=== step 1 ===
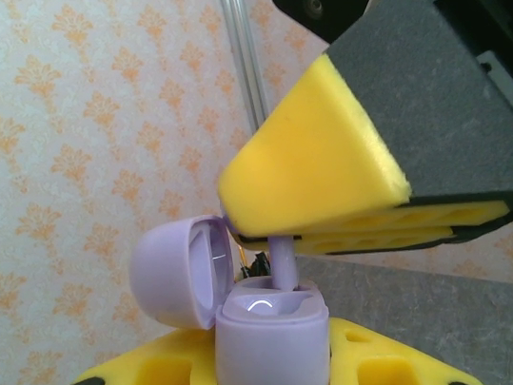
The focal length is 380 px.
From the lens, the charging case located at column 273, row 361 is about 0.057 m away.
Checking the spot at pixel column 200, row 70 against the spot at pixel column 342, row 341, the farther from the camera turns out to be the spot at pixel column 200, row 70.
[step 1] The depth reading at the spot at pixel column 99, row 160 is 0.581 m.
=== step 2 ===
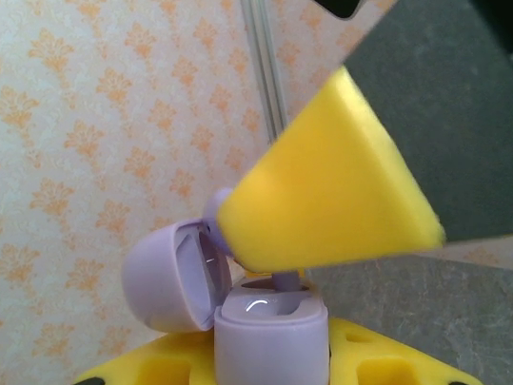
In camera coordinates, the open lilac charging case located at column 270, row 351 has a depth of 0.057 m.
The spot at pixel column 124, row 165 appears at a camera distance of 0.598 m.
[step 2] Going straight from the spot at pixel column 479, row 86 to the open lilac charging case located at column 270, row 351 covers 0.057 m.
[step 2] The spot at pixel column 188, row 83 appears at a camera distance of 0.684 m.
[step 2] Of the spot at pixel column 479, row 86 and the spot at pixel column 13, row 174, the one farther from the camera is the spot at pixel column 13, row 174.
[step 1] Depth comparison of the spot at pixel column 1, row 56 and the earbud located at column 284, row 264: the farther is the spot at pixel column 1, row 56.
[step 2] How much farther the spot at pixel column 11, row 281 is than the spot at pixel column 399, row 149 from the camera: 0.426 m.
